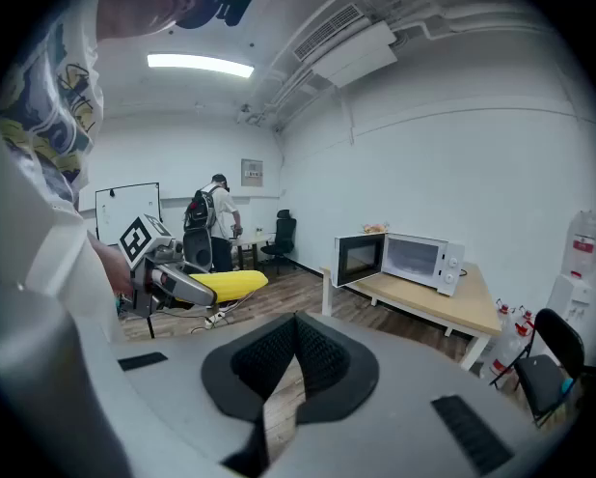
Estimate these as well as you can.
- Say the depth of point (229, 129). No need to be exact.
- approx. 218 centimeters
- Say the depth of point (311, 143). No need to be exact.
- approx. 215 centimeters
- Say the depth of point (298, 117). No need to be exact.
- approx. 228 centimeters
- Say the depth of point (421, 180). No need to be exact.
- approx. 108 centimeters
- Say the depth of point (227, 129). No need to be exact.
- approx. 216 centimeters
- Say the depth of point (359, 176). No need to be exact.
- approx. 161 centimeters
